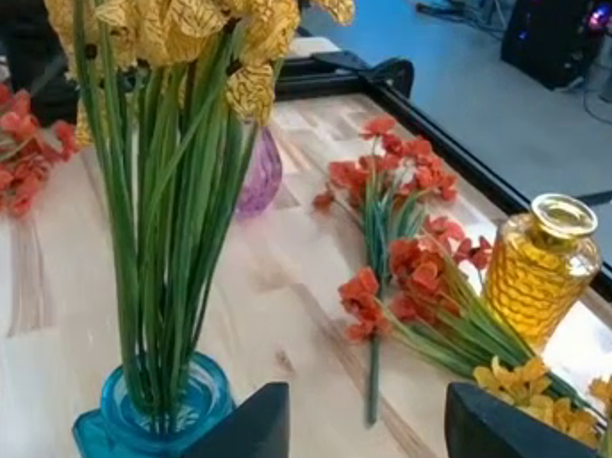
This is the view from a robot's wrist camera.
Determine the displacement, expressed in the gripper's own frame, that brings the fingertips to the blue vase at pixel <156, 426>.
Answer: 7.3 centimetres to the left, then 5.7 centimetres down, then 8.7 centimetres forward
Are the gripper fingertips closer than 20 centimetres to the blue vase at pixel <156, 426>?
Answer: yes
